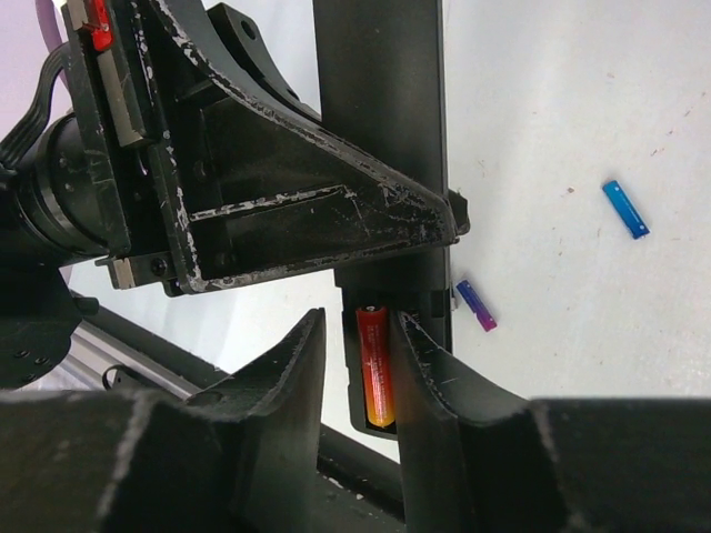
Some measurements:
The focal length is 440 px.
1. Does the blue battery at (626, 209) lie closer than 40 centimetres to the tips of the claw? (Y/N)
Y.
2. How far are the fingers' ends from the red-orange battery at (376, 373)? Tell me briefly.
Looks like 2.0 centimetres.
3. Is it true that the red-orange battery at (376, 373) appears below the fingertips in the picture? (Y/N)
Y.
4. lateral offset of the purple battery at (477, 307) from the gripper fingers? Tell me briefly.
Looks like 9.2 centimetres to the right.
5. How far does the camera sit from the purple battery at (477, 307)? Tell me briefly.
That's 33.7 centimetres.
